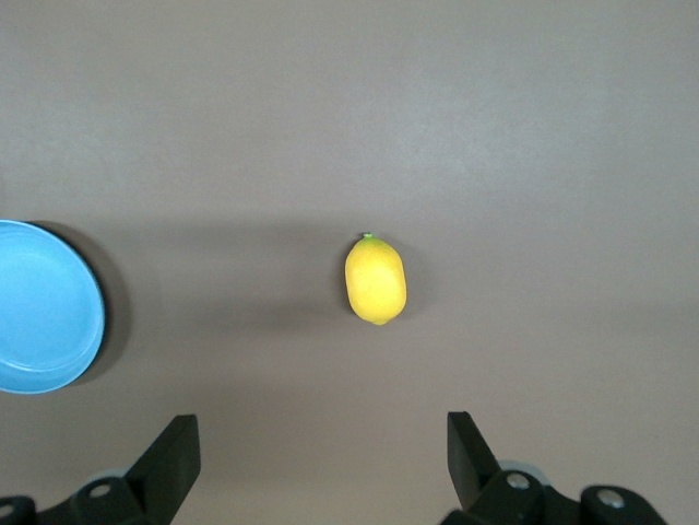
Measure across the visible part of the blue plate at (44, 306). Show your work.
Real size ~ 17.9 cm
Edge pixels: (52, 234), (52, 391)
Size in the image = 391 - 234 = 157 px
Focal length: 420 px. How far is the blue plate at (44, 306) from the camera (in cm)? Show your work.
Depth = focal length * real size / size in the image = 420 * 17.9 / 157 = 47.9 cm
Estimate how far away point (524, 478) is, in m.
0.10
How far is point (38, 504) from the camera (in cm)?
53.0
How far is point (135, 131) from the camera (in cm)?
44.1
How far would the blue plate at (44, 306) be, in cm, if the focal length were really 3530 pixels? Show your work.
Depth = focal length * real size / size in the image = 3530 * 17.9 / 157 = 402.5 cm
